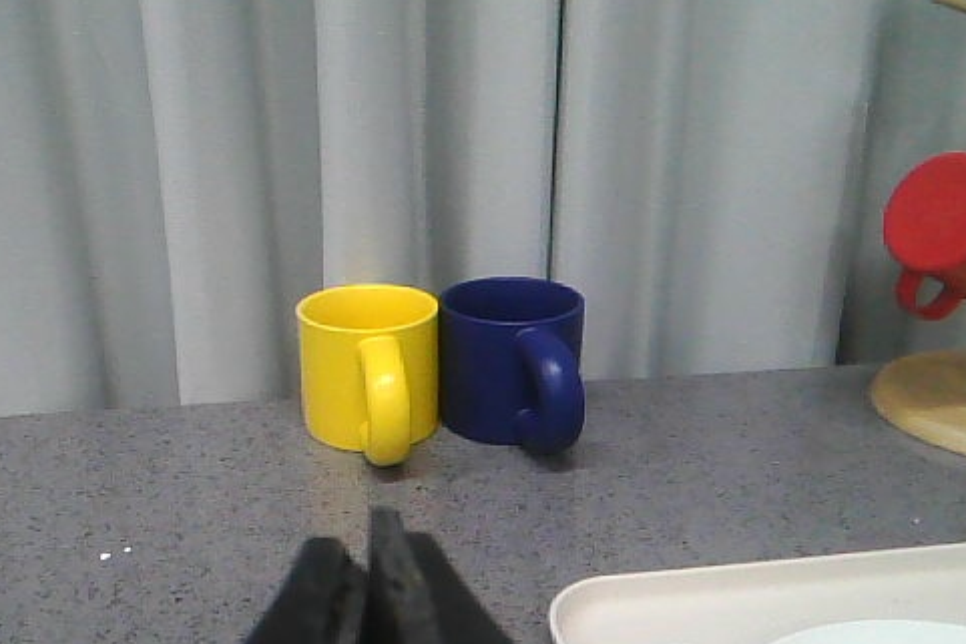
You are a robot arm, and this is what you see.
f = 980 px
[request] To get the tray near (649, 642) to the yellow mug, which way does it have to go in the frame: down or up?
[reply] Up.
[request] Compared with the tray near (649, 642), is the yellow mug further right or left in the photo?
[reply] Left.
[request] From what you can see, is the yellow mug too wide to fit between fingers opened to 20 centimeters? Yes or no?
[reply] No.
